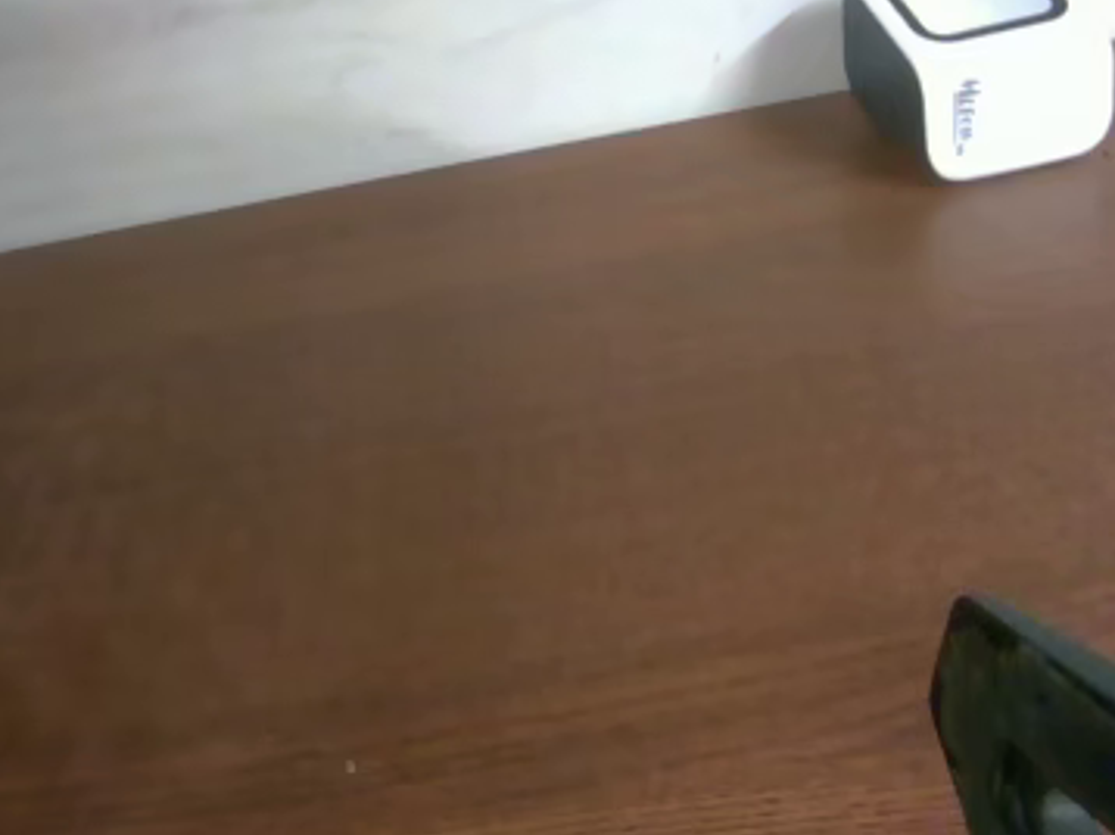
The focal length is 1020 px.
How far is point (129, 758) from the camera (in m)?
0.302
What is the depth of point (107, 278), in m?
0.598
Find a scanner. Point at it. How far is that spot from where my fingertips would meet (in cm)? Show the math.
Where the fingertips would meet: at (436, 659), depth ≈ 9.5 cm
Scanner: at (976, 54), depth ≈ 46.6 cm
Ahead = object depth − fingertip depth = 46.6 − 9.5 = 37.1 cm
Right of the fingertips ≈ 24.7 cm
Down from the fingertips ≈ -14.8 cm
Total distance = √(ahead² + right² + down²) = √(37.1² + 24.7² + (-14.8)²) = 47.0 cm
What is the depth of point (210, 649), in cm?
33.4
